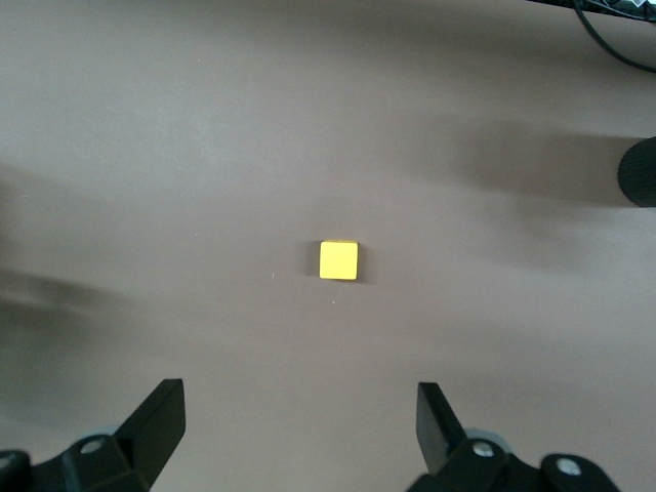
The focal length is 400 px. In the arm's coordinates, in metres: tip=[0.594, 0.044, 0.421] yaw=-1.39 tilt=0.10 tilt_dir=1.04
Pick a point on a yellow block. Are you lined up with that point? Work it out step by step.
Yellow block: pixel (338, 258)
Where the gripper would land: (340, 277)
Error right in the image ≈ -0.003 m
Error up in the image ≈ 0.025 m
Image right, in the arm's axes = (cos(yaw), sin(yaw)) = (cos(-1.39), sin(-1.39)) = (0.180, -0.984)
Image up, in the arm's axes = (-sin(yaw), cos(yaw)) = (0.984, 0.180)
Move = error right × image right + error up × image up = -0.003 × (0.180, -0.984) + 0.025 × (0.984, 0.180) = (0.024, 0.007) m
Goal = tip + move = (0.594, 0.044) + (0.024, 0.007) = (0.618, 0.051) m
Length of the move = √(0.024² + 0.007²) = 0.025 m
Lined up (within 0.02 m)? 0.025 ≥ 0.02, so no
